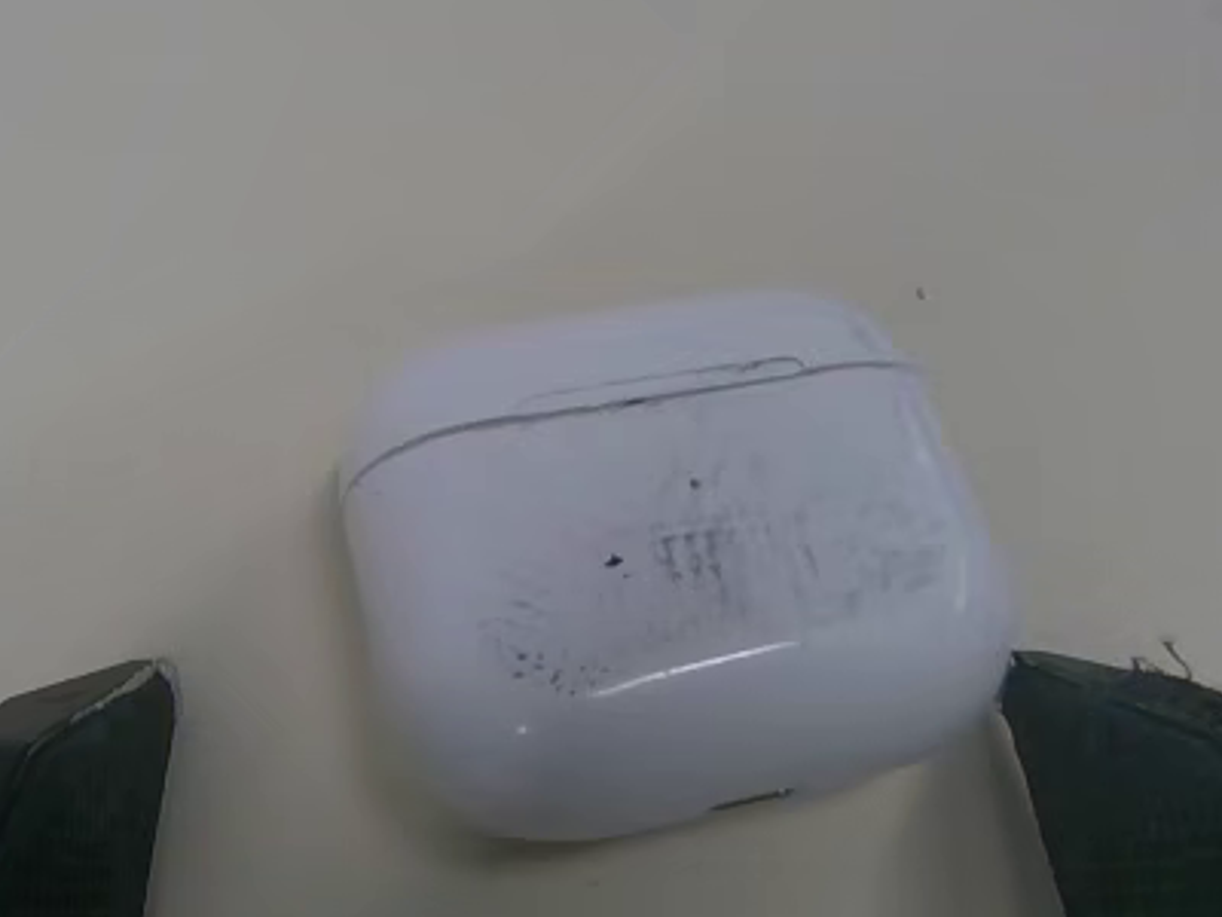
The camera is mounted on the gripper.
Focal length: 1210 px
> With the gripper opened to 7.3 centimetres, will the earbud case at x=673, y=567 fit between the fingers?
Yes
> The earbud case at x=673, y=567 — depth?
8.5 centimetres
